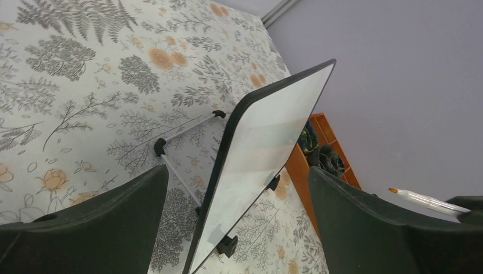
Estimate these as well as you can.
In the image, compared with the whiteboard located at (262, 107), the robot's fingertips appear lower.
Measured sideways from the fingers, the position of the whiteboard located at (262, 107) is 1.6 cm right.
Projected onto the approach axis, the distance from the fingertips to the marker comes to 0.6 cm.
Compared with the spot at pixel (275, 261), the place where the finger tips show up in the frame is higher.
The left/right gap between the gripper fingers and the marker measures 16.5 cm right.
